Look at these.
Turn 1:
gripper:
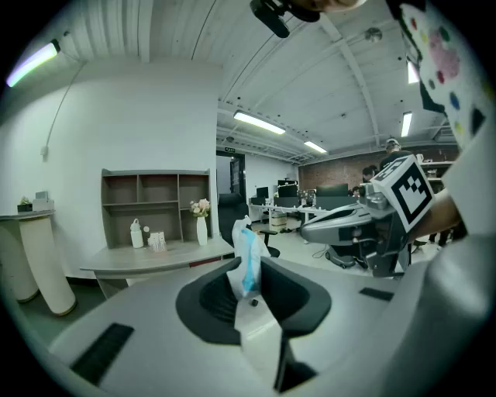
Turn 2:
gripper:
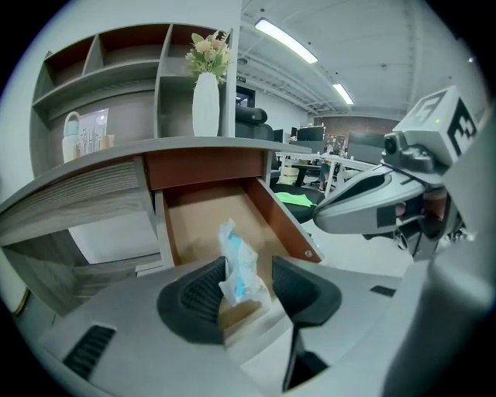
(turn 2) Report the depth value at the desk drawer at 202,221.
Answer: Approximately 0.20 m.
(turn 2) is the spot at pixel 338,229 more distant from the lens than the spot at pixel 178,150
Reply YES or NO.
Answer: NO.
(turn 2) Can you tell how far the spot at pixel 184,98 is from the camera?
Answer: Approximately 0.37 m.
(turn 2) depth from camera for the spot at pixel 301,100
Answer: Approximately 3.11 m.
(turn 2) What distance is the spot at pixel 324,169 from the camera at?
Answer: Approximately 2.10 m.
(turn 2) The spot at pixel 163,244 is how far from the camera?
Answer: Approximately 0.10 m.
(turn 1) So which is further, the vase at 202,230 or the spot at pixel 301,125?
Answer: The spot at pixel 301,125.
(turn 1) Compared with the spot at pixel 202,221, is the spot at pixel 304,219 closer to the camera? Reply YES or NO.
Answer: NO.
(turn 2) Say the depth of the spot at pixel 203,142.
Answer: Approximately 0.11 m.
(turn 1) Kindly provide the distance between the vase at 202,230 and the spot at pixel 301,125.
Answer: Approximately 3.27 m.
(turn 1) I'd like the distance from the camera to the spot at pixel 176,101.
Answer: Approximately 0.85 m.
